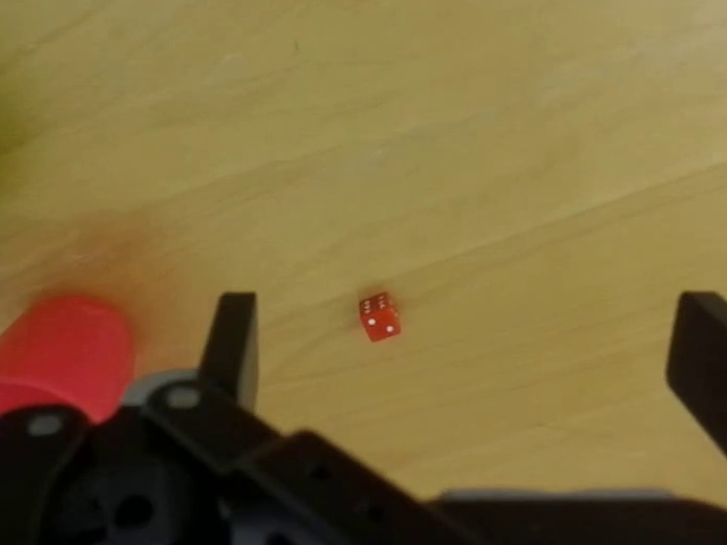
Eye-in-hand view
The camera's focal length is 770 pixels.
From the lens, the surface at <670, 499> is about 3.9 inches away.
Checking the surface at <612, 527> against the surface at <451, 106>, the farther from the camera turns out to be the surface at <451, 106>.
The surface at <54, 374> sits 11.3 inches from the camera.
